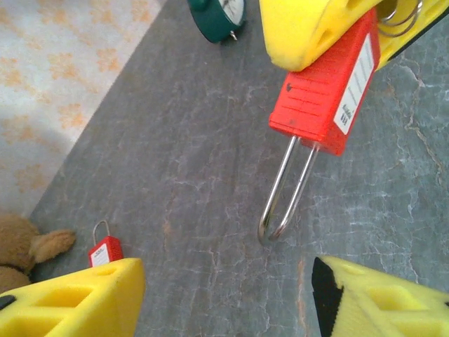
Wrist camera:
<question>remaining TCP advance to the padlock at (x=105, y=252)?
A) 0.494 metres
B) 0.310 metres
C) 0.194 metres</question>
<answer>C)</answer>
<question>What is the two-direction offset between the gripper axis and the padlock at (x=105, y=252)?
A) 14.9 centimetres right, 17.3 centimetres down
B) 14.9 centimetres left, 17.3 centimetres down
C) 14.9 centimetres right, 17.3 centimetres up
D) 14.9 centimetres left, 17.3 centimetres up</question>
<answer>B)</answer>
